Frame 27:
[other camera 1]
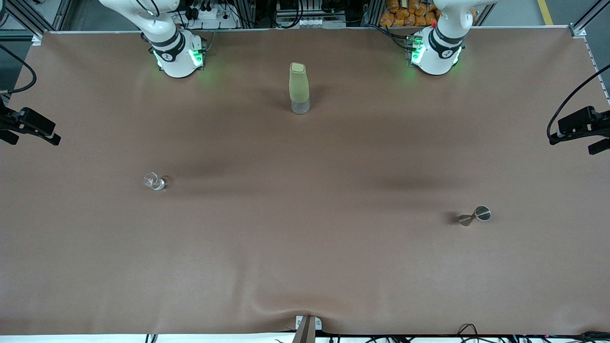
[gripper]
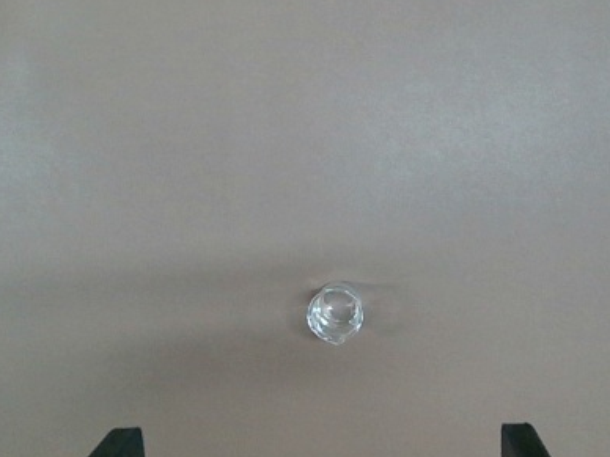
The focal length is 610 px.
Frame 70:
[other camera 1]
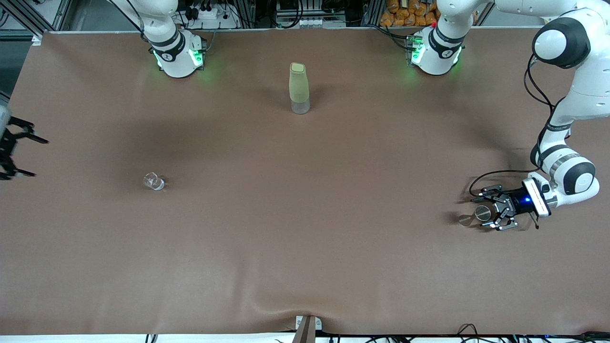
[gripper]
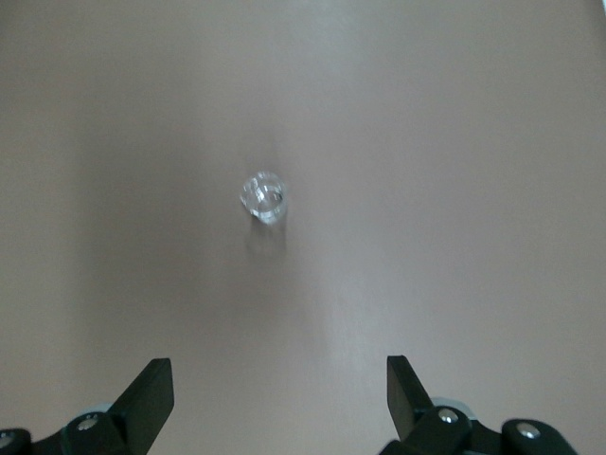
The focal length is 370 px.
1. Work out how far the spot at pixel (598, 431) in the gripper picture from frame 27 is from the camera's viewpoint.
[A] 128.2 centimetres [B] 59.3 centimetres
B
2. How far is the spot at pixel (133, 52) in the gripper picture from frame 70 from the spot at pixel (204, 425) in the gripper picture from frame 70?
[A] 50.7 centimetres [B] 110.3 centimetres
A
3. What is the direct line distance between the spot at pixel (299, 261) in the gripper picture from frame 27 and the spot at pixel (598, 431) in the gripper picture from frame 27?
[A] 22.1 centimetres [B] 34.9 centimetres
B
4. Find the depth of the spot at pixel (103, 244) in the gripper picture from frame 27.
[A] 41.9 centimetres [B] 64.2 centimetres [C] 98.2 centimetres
B
